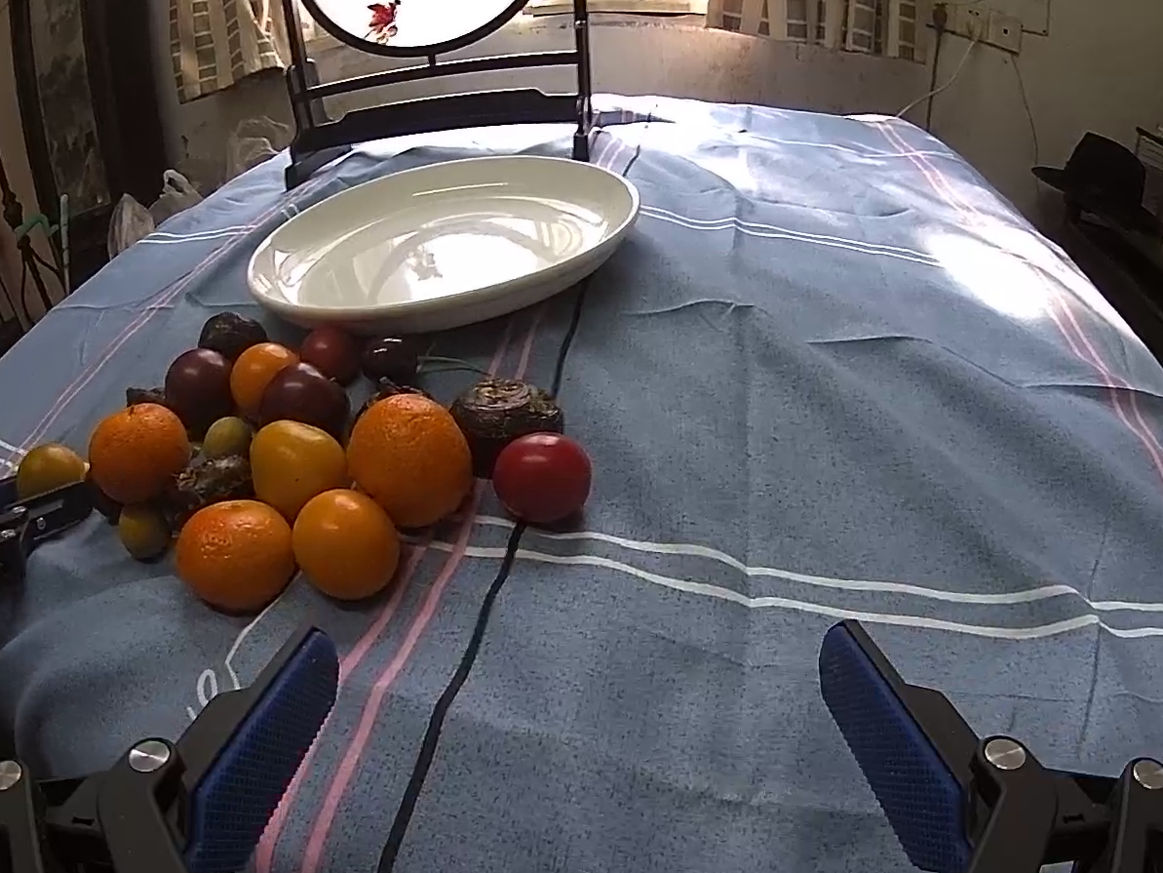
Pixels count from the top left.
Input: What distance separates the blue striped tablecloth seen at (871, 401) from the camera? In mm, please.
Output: Close to 237 mm.
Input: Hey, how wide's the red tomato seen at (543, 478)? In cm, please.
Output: Probably around 3.3 cm.
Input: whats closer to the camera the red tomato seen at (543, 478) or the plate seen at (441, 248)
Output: The red tomato is in front.
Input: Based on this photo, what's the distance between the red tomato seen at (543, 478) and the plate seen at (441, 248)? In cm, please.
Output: Looks like 24.7 cm.
